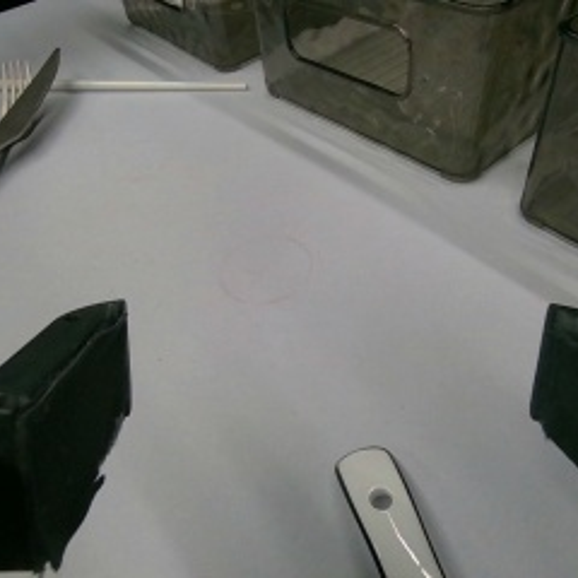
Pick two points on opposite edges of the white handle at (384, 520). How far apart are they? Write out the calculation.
Physical span ≈ 1.5 cm
Edge pixels: (363, 530), (416, 506)
Span in pixels = √((416 − 363)² + (530 − 506)²) = 58 px
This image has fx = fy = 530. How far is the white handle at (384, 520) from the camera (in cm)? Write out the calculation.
Distance from the camera = focal length × physical span ÷ span in pixels = 530 × 1.5 ÷ 58 = 13.7 cm
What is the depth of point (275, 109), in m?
0.305
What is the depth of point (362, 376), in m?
0.178
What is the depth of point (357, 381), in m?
0.177
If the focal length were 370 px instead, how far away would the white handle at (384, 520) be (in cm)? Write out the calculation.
Distance from the camera = focal length × physical span ÷ span in pixels = 370 × 1.5 ÷ 58 = 9.6 cm
